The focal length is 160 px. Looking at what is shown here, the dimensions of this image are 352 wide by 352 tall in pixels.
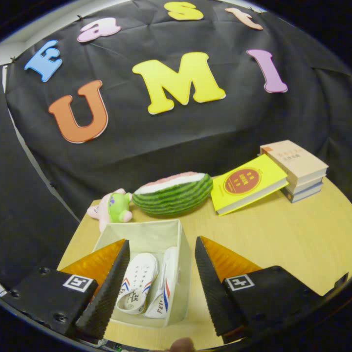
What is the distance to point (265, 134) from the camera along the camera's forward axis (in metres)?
0.719

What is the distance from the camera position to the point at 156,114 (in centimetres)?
66.9

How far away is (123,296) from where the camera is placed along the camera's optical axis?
0.263m

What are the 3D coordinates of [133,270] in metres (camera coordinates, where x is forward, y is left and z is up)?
(0.339, 0.107, -0.283)

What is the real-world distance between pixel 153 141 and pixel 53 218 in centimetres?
79.8

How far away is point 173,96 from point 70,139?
0.577 m

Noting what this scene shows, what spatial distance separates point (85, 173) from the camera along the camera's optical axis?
0.781 meters

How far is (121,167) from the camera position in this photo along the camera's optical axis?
2.546 feet

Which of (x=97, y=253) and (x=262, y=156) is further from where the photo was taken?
(x=262, y=156)

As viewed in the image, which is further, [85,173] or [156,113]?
[85,173]

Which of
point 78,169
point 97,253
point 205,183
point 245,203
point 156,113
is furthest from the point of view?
point 78,169

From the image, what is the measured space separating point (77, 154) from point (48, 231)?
0.561 meters

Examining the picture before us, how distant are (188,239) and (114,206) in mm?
304

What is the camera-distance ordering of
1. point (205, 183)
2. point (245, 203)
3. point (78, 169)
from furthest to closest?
point (78, 169)
point (205, 183)
point (245, 203)

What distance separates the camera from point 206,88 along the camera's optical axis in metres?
0.611

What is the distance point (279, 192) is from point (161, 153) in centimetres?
55.2

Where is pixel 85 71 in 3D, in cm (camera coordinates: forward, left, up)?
(53.6, 43.2, 61.3)

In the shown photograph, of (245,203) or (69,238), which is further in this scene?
(69,238)

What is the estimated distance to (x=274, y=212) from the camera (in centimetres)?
45.5

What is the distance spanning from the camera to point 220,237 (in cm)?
43.9

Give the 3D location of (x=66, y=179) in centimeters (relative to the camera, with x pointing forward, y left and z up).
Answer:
(80.3, 65.3, -1.5)

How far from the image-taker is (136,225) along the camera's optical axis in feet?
1.157

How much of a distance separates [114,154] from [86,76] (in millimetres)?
513
